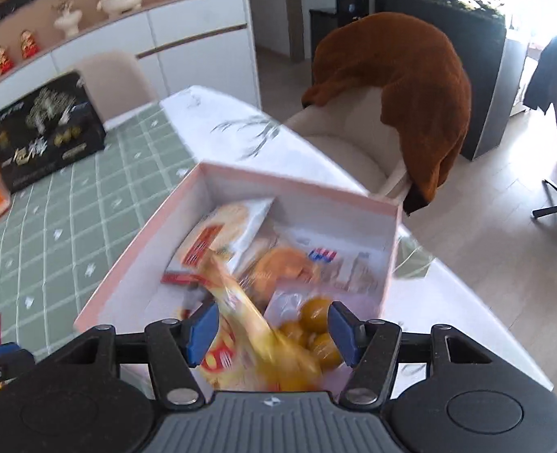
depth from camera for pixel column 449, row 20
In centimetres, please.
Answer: 123.5 cm.
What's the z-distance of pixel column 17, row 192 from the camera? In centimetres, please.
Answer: 41.8 cm.
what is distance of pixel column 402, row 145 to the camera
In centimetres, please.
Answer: 72.9 cm.
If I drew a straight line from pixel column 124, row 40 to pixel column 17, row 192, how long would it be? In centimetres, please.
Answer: 86.8 cm.
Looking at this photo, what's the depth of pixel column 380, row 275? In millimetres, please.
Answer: 250 mm.
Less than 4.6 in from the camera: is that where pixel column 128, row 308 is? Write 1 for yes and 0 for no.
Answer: 0
